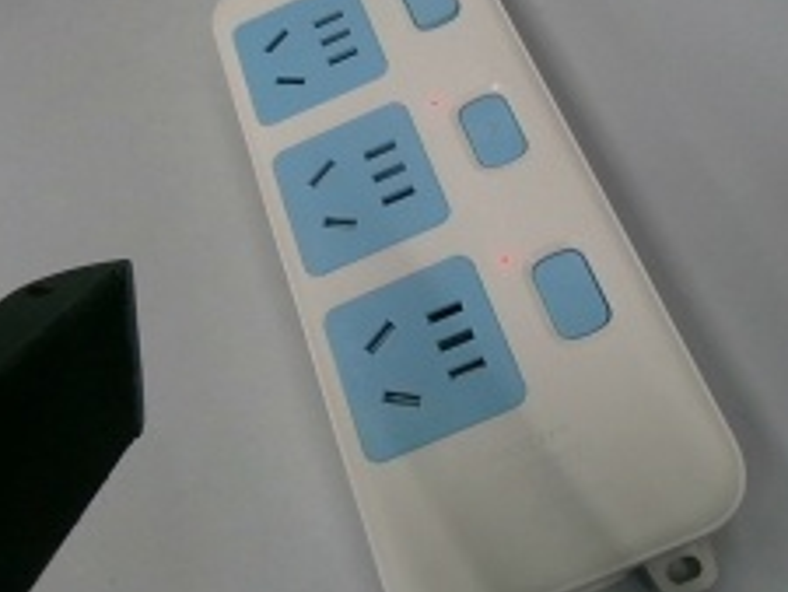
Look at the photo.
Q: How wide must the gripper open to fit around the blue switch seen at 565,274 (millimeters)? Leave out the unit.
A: 11
